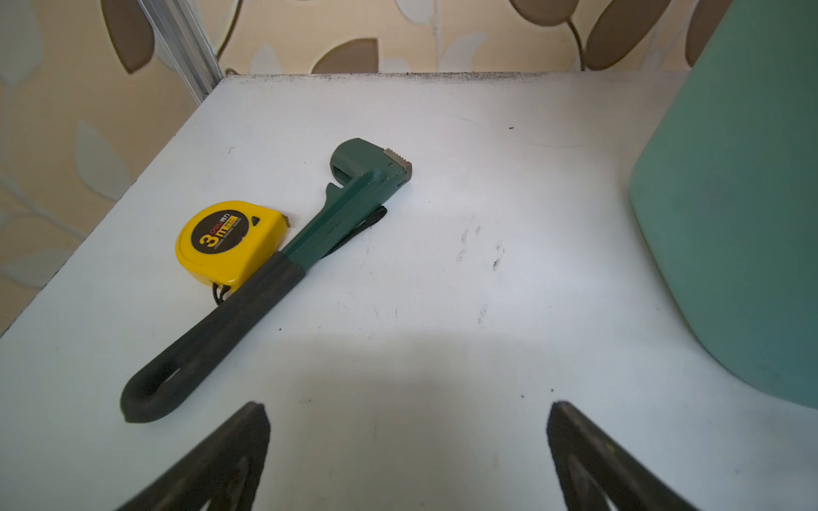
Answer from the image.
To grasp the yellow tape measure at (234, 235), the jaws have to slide left.
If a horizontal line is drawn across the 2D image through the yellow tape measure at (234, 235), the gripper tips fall below it.
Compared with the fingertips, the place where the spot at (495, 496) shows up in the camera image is lower.
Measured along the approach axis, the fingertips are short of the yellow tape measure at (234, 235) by 4.3 in.
